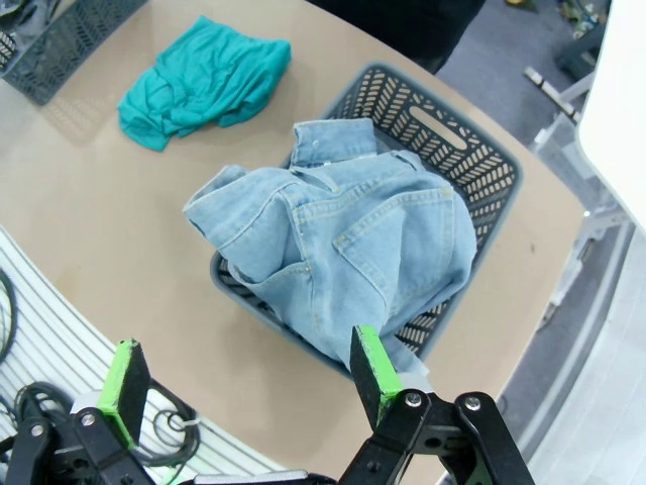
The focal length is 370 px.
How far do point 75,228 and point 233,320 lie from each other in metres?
0.27

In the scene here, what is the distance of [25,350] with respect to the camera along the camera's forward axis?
0.53m

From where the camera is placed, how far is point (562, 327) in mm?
1396

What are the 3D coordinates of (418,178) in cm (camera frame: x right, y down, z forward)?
(8.8, -6.7, 32.8)

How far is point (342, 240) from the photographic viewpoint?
30.4 cm

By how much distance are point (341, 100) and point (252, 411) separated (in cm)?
38.6

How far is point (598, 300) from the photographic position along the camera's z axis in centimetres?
141.6

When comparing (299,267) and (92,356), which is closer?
(299,267)

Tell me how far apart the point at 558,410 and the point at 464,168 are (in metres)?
1.48

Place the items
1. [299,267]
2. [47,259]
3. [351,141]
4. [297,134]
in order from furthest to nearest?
[47,259]
[351,141]
[297,134]
[299,267]

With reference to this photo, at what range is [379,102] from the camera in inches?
17.12

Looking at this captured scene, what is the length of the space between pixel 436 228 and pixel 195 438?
0.51 meters

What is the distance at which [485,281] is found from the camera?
0.48 meters

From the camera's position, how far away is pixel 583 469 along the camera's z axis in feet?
3.08

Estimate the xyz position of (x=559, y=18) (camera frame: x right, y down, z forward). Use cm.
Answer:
(154.0, -150.9, 168.0)

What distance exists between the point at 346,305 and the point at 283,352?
7.62 inches

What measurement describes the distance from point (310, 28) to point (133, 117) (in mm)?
300

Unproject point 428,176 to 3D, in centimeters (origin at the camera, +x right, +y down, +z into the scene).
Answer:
(9.8, -6.9, 32.9)

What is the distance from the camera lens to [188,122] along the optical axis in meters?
0.44

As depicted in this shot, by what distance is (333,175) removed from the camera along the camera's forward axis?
0.35m

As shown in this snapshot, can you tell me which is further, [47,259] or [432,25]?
[432,25]

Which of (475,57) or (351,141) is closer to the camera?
(351,141)

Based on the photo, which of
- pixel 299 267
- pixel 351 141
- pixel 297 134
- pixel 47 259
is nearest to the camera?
pixel 299 267
